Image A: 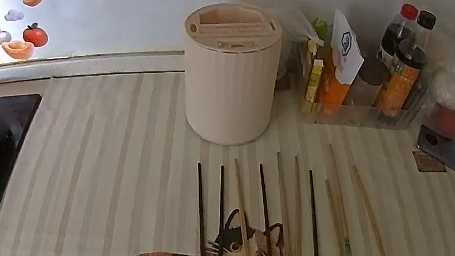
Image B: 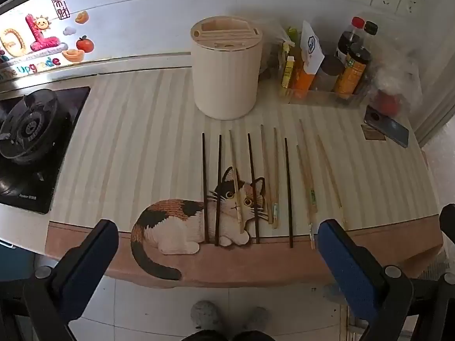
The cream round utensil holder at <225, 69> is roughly 13 cm across.
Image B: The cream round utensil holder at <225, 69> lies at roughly 41 cm from the camera.
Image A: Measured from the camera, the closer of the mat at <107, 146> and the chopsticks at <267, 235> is the chopsticks.
